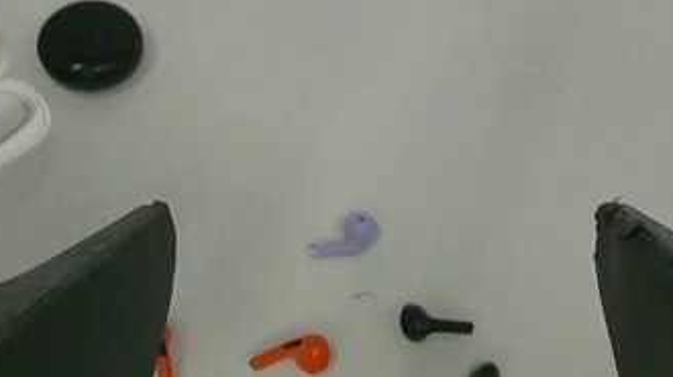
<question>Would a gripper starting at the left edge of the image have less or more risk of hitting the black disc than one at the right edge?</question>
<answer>more</answer>
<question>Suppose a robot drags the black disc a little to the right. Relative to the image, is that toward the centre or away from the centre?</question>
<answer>toward the centre</answer>
